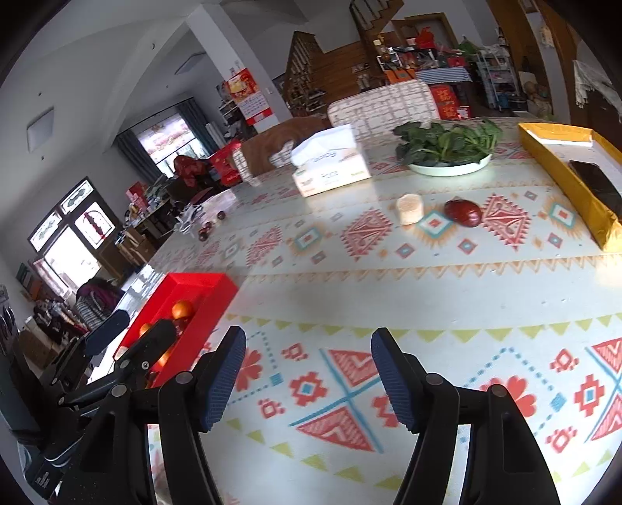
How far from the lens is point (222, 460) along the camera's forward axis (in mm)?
161

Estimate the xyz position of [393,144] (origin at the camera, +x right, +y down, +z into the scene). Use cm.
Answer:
(20.4, -29.4, 48.7)

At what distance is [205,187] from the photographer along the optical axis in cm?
348.0

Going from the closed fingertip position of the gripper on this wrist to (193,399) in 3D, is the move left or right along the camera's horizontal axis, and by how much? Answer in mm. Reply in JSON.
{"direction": "left", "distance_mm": 39}

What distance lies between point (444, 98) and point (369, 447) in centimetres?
233.7

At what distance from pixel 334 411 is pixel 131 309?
66.8 centimetres

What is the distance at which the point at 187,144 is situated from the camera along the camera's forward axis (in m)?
5.509

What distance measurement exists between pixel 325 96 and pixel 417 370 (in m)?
4.033

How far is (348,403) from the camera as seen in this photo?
0.537 feet

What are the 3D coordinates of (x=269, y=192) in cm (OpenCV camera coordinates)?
(-10.0, -20.5, 61.5)

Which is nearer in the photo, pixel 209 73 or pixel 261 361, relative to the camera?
pixel 261 361

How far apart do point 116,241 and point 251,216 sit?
520.3 cm

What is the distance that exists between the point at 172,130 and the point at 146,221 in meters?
3.360

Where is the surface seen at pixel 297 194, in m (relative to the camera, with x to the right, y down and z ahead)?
(-0.021, -0.163, 0.507)

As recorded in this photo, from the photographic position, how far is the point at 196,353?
0.926 feet

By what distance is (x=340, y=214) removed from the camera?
1.197ft

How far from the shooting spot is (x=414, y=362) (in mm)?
86

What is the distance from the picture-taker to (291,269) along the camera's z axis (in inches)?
12.64

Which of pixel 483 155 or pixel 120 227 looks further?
pixel 120 227

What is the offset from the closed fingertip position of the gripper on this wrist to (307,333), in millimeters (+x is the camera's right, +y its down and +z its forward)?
(-1, 29, 104)

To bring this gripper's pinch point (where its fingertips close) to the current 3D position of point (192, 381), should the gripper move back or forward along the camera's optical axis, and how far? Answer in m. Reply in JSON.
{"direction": "back", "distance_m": 0.060}

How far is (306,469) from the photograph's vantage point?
134mm

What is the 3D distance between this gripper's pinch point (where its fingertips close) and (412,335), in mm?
101

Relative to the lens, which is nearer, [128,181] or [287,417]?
[287,417]

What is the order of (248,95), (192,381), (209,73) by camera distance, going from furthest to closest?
(209,73) > (248,95) > (192,381)

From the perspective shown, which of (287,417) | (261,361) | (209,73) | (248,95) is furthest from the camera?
(209,73)

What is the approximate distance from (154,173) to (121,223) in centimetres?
156.9
